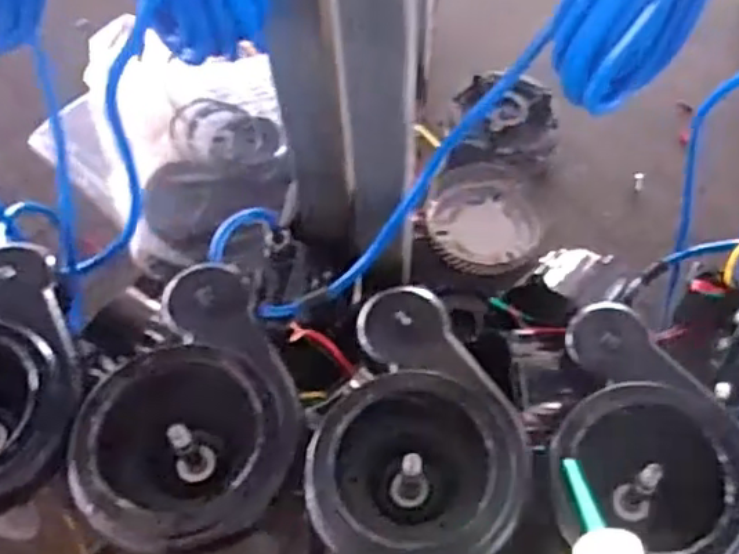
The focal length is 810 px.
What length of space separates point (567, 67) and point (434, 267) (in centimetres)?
34.7

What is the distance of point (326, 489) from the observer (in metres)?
0.43

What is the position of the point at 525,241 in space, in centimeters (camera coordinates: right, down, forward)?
(14.4, -3.3, 73.7)

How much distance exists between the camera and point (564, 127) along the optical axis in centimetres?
76.2

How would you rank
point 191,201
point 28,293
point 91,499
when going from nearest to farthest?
point 91,499
point 28,293
point 191,201

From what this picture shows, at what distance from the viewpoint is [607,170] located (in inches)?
29.65

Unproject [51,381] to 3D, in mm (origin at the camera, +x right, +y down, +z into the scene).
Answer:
(-178, 60, 488)

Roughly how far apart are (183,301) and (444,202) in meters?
0.31

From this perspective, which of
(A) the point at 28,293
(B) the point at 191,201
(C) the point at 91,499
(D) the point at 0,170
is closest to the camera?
(C) the point at 91,499

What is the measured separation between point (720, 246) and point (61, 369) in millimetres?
495

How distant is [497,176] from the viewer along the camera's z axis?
748 millimetres

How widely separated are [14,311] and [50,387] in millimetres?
62

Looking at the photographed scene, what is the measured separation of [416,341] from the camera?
19.04 inches

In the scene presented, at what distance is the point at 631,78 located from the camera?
37.6 cm

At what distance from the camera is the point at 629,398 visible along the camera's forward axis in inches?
17.90

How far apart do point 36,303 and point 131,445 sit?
10.4 centimetres

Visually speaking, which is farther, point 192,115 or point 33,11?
point 192,115

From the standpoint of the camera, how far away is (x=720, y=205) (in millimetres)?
768

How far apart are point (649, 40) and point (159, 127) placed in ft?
1.55

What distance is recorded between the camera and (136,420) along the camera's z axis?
0.51m

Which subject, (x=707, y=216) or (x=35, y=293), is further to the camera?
(x=707, y=216)

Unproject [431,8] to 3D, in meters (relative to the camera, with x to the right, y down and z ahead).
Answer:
(0.069, -0.291, 0.884)
